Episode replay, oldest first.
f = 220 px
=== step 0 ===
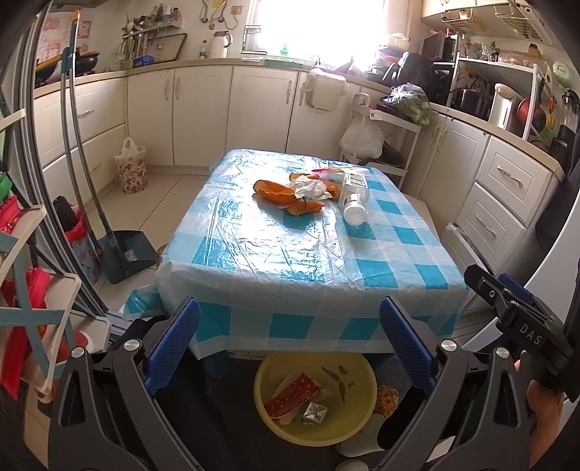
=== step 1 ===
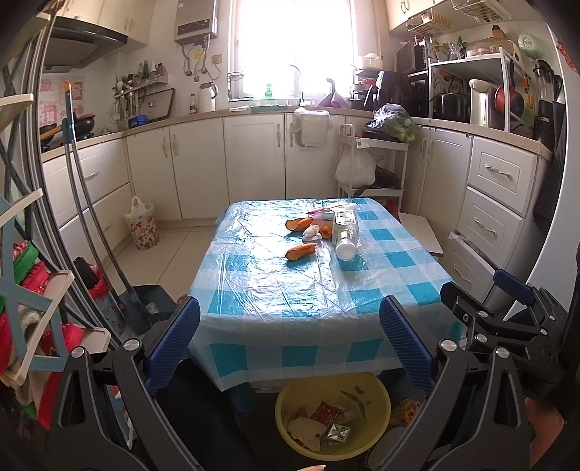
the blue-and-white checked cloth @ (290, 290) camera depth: 14.1 inches
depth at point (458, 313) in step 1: 4.4 inches
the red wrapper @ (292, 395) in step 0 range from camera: 18.0 inches
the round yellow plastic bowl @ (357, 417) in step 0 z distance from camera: 11.4 inches
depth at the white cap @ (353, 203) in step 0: 14.6 inches
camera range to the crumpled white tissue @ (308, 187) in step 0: 15.0 inches
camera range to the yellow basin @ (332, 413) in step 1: 17.1 inches
